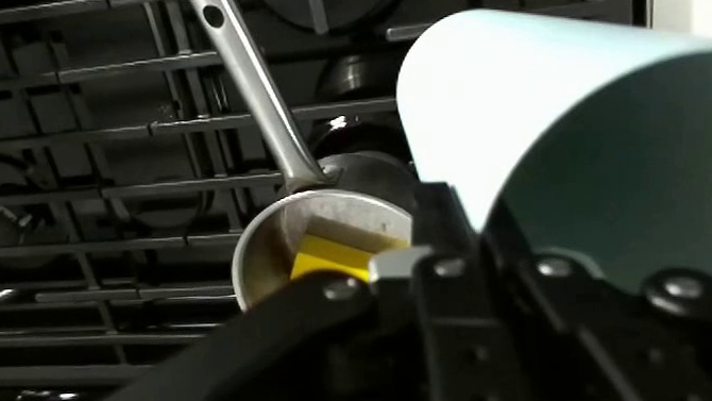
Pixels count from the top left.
Find the distance between the surface at (29, 6) and the camera.
about 22.0 inches
what is distance of the small pot near (366, 174) to the camera
about 20.9 inches
Checking: how far is the surface at (29, 6) from the small pot near (366, 174)?
about 11.0 inches
Which one is more in the foreground, the surface at (136, 347) or the surface at (643, 340)?
the surface at (643, 340)
depth from camera for the surface at (239, 130)
about 23.7 inches
How far is the surface at (343, 118) from where the picture was taken?
about 23.3 inches
The surface at (455, 385) is how far from the camera?
about 3.7 inches
